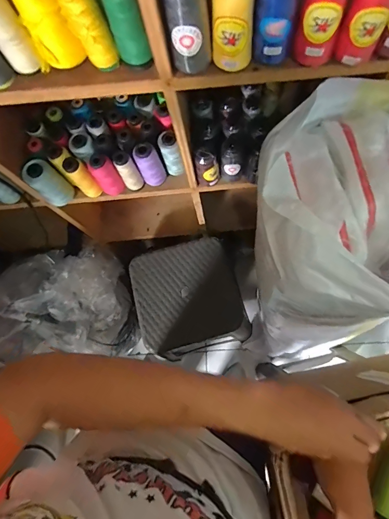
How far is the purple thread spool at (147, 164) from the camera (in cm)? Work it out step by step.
Opposite edges: (139, 143), (159, 186)
Actual size ≈ 10.2 cm
Size in the image = √((159 - 139)² + (186 - 143)²) = 47 px
Focal length ≈ 320 px
Distance from the camera = focal length × actual size / size in the image = 320 × 10.2 / 47 = 69.4 cm
